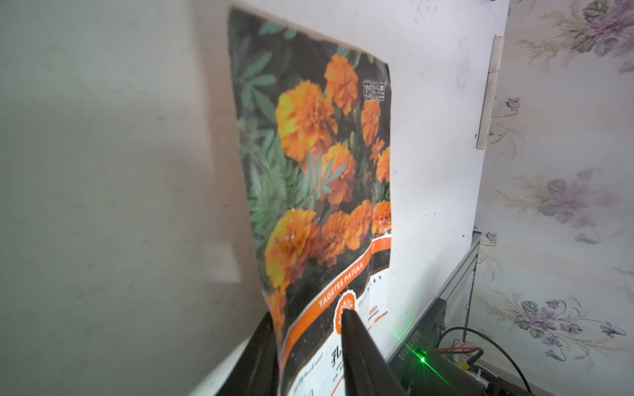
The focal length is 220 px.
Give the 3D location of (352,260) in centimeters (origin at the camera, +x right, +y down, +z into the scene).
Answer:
(2.2, 3.4, 12.3)

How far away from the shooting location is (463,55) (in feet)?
0.71

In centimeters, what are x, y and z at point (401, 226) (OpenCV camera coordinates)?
(7.4, 2.5, 18.4)

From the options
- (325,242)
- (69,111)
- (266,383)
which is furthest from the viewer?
(325,242)

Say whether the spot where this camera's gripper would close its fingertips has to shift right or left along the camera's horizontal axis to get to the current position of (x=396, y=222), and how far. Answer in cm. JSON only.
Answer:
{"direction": "right", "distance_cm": 6.5}

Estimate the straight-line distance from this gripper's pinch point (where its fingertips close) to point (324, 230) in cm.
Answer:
3.6

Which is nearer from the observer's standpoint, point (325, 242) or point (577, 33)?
point (325, 242)

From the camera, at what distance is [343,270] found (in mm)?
117

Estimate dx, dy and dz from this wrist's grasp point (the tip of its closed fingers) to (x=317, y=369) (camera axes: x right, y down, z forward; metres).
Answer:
(0.002, 0.036, 0.022)

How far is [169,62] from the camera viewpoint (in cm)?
6.0

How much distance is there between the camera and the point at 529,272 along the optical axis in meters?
0.41

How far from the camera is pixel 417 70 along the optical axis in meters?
0.16

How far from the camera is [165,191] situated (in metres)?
0.07

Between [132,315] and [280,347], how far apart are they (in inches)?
2.02

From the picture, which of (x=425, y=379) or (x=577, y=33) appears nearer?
(x=425, y=379)

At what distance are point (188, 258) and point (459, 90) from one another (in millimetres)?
270

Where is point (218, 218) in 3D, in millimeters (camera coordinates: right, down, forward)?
(-33, 8, 78)

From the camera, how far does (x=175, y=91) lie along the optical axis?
0.202 ft

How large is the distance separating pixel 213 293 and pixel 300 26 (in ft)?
0.32

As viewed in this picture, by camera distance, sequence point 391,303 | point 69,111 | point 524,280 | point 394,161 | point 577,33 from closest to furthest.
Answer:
point 69,111 < point 394,161 < point 391,303 < point 577,33 < point 524,280

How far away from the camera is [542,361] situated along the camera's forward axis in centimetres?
42.7

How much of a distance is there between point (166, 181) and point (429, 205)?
22.4 centimetres

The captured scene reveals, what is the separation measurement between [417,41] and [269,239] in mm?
158

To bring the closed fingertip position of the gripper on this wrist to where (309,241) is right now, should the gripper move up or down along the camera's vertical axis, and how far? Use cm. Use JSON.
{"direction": "up", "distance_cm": 3.2}

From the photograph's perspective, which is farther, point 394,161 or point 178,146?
point 394,161

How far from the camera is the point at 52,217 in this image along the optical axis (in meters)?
0.05

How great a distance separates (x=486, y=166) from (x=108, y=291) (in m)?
0.54
